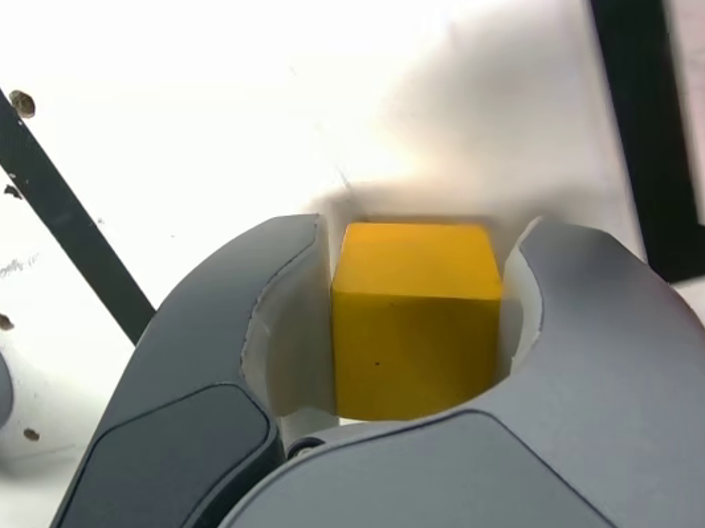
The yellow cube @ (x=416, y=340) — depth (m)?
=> 0.122 metres
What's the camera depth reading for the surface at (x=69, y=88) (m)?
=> 0.162 metres
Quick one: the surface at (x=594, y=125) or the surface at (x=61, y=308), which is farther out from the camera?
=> The surface at (x=61, y=308)
